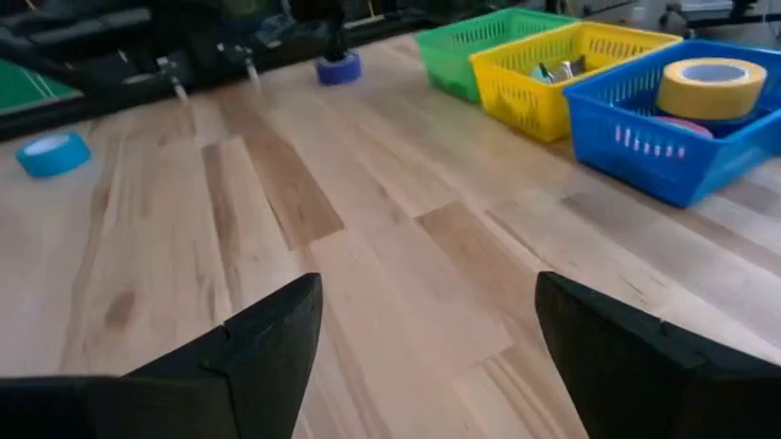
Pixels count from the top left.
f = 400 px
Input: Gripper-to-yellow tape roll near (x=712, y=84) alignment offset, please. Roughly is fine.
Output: 21 centimetres right, 5 centimetres up
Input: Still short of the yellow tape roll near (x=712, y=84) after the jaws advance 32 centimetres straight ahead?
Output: no
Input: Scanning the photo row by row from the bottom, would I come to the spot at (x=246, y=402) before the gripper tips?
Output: yes
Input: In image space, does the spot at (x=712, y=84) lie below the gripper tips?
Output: no
